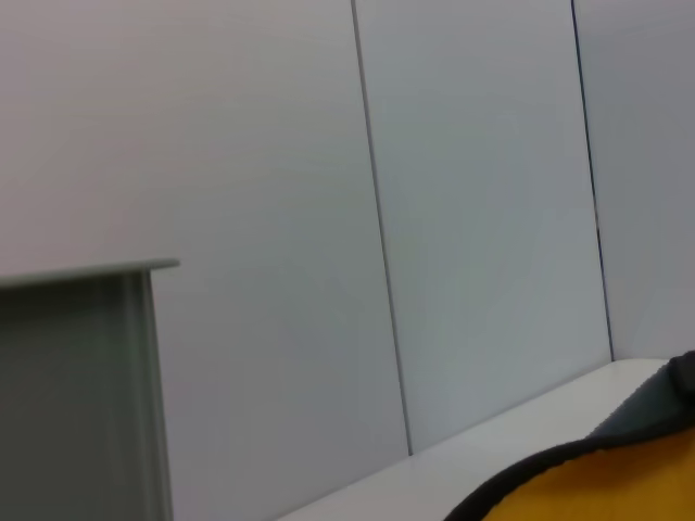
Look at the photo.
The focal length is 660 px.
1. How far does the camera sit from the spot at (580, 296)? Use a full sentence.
The distance from the camera to the spot at (580, 296) is 863 mm.
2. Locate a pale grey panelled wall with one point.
(270, 164)
